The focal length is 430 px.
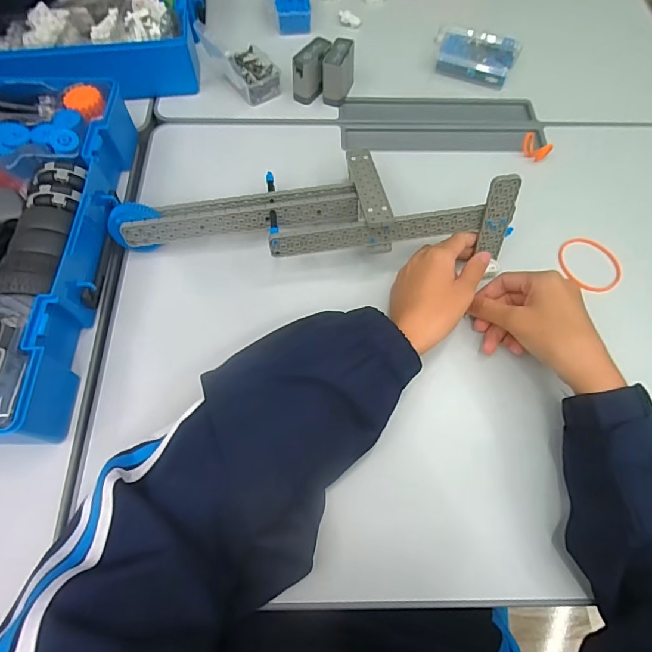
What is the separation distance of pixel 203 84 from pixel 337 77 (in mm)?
173

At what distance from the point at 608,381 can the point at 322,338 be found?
0.21 m

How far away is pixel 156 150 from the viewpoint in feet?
1.61

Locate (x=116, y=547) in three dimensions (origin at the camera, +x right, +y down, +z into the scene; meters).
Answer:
(-0.126, 0.134, 0.257)

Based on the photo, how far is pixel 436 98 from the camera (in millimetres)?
537

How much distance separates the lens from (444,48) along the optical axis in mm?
542

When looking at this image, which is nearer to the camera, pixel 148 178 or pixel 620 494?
pixel 620 494

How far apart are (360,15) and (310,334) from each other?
520mm

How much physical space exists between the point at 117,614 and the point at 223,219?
313 mm

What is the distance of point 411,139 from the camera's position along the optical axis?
509mm

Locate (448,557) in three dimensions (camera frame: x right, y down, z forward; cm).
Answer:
(9.3, 17.6, 32.3)

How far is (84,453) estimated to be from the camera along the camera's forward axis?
14.03 inches

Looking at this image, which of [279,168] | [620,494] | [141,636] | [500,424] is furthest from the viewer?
[279,168]

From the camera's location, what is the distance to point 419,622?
0.41m

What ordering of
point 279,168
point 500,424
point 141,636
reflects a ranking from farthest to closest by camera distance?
1. point 279,168
2. point 500,424
3. point 141,636

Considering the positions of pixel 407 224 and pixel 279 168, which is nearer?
pixel 407 224

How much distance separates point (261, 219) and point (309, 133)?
0.508ft

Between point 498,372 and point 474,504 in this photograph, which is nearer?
point 474,504

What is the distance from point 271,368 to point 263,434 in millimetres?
52

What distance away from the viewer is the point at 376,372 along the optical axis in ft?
1.06

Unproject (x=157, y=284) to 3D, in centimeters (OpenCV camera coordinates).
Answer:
(-16.7, -4.1, 42.2)

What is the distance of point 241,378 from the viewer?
1.072 ft

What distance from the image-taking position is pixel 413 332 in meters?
0.34
